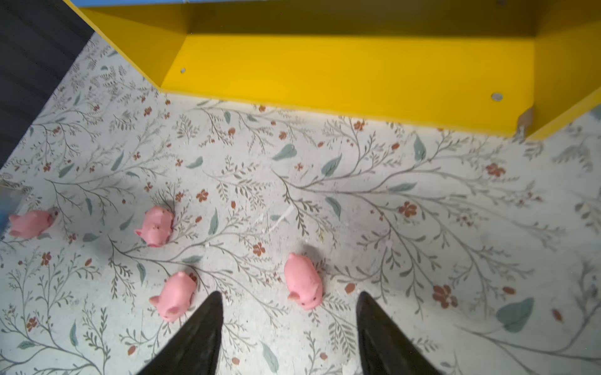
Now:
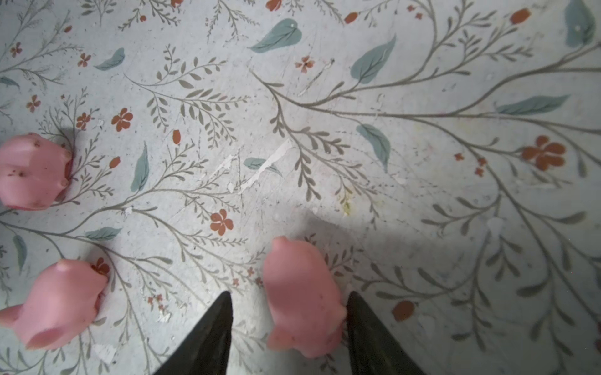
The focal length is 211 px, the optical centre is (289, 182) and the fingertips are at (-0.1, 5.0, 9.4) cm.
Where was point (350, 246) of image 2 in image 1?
[324, 257]
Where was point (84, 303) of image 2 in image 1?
[187, 296]
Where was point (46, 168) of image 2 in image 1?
[165, 224]
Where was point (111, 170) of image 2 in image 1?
[196, 223]
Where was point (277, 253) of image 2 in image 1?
[288, 260]
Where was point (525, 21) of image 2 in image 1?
[397, 148]
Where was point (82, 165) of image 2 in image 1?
[179, 221]
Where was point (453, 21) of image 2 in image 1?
[367, 147]
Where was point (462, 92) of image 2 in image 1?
[372, 181]
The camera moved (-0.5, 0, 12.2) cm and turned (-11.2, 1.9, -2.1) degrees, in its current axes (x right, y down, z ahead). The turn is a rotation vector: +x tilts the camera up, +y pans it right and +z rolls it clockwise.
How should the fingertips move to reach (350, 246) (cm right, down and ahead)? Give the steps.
In image 1: (324, 257)
Lens distortion: small
With the camera's turn undone = (324, 257) rotated by (11.2, -1.9, 2.1) degrees = (313, 214)
Disparity in x = 313 - 350 = -37 px
Pixels from centre = 313 - 289 = 24 px
Depth = (focal length × move right - pixels from centre × move ahead) / disparity = (211 × (-0.5) - 24 × 12.2) / (-37) = (-105.5 - 292.8) / (-37) = -398.3 / (-37) = 10.8 cm
Right of the camera ≈ 3.1 cm
Down from the camera ≈ 3.1 cm
Offset = (right, down, depth) - fingertips = (3.1, 3.1, 10.8) - (-0.1, 5.0, 9.4) = (3.2, -1.9, 1.4) cm
Would the fingertips close on that exact spot? no
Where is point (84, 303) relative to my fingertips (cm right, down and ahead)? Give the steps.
In image 1: (187, 296)
Lens distortion: small
With the camera's turn undone = (187, 296) rotated by (11.2, -1.9, 2.1) degrees = (184, 245)
Disparity in x = 184 - 84 = 100 px
Pixels from centre = 184 - 289 = -105 px
Depth = (focal length × move right - pixels from centre × move ahead) / disparity = (211 × (-0.5) - (-105) × 12.2) / 100 = (-105.5 - (-1281)) / 100 = 1175.5 / 100 = 11.8 cm
Right of the camera ≈ -11.5 cm
Down from the camera ≈ 6.5 cm
Offset = (right, down, depth) - fingertips = (-11.5, 6.5, 11.8) - (-0.1, 5.0, 9.4) = (-11.4, 1.5, 2.4) cm
Would the fingertips close on that exact spot? no
